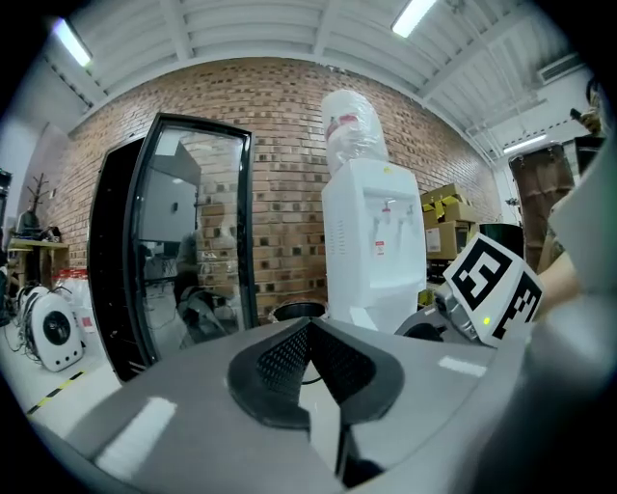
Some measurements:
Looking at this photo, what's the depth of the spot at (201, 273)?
Roughly 39.4 centimetres
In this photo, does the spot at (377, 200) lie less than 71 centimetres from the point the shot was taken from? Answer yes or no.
Yes
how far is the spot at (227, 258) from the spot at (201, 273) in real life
Roughly 9.7 centimetres
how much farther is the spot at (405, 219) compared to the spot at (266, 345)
Roughly 38.6 centimetres
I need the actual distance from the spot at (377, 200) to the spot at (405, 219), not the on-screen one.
Roughly 13.2 centimetres
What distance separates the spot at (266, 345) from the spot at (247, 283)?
Roughly 39.6 centimetres
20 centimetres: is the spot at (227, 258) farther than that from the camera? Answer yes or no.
Yes
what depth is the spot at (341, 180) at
Roughly 45.4 centimetres
